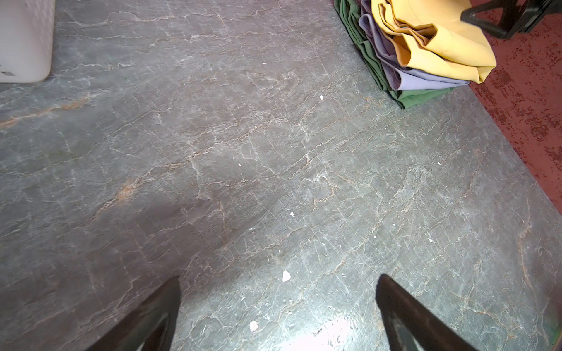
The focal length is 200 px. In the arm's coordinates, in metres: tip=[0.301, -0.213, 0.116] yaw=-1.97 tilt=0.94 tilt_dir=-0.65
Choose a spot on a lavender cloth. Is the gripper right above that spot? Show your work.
Lavender cloth: pixel (407, 78)
Spot straight below the gripper: (243, 278)
Offset right in the picture ≈ 0.245 m
Offset up in the picture ≈ 0.278 m
Picture right, in the arm's axes = (cos(yaw), sin(yaw)) = (cos(-1.97), sin(-1.97)) = (-0.389, -0.921)
Picture up, in the arm's axes = (-sin(yaw), cos(yaw)) = (0.921, -0.389)
Move = offset right × picture right + offset up × picture up = 0.245 × (-0.389, -0.921) + 0.278 × (0.921, -0.389) = (0.161, -0.334) m
Target = tip + move = (0.301, -0.213) + (0.161, -0.334) = (0.462, -0.547) m
Distance to move = √(0.161² + (-0.334)²) = 0.371 m
Lined up (within 0.02 m)? 0.371 ≥ 0.02, so no
